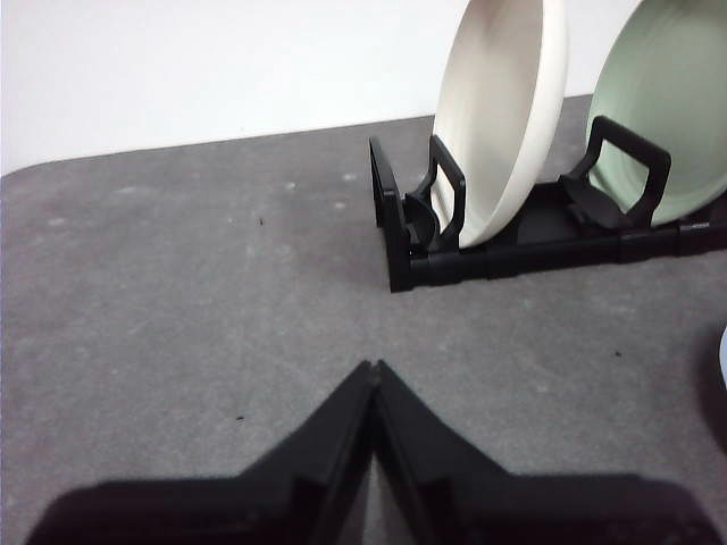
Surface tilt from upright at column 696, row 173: 33 deg
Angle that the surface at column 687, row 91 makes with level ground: 73 deg
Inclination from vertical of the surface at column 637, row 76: 19 deg
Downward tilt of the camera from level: 32 deg
